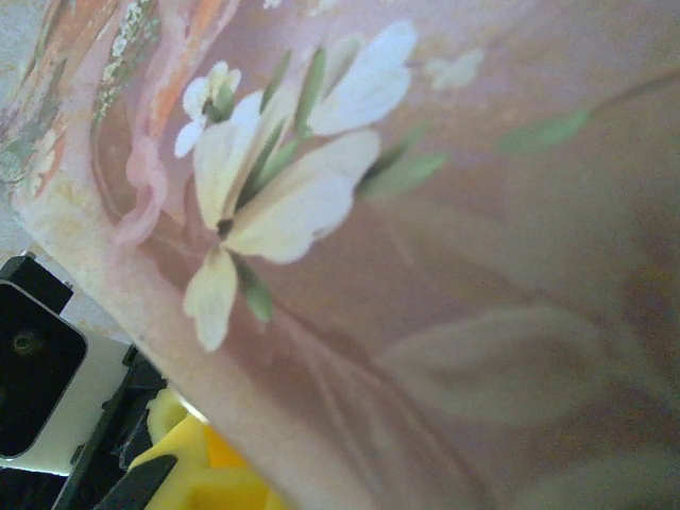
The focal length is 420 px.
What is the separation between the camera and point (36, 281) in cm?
13.1

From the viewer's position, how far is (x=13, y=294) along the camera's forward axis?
125 mm

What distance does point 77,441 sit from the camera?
0.158m

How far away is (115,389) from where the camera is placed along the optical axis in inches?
6.14

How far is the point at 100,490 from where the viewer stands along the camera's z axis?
5.37 inches

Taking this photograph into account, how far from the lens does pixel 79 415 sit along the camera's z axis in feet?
0.485

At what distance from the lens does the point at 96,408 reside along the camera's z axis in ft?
0.496
